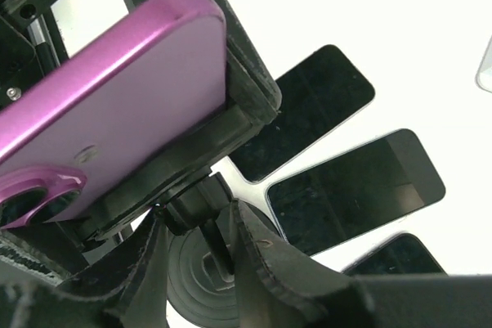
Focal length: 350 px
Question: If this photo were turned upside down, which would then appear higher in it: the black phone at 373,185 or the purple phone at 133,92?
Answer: The black phone.

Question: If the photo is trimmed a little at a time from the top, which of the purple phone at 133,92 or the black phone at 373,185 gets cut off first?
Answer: The purple phone.

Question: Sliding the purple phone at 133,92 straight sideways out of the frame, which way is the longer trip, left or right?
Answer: Right.

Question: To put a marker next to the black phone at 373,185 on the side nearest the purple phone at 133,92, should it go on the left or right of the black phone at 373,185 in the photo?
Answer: Left.

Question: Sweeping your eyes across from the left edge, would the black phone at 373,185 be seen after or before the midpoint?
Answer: After.

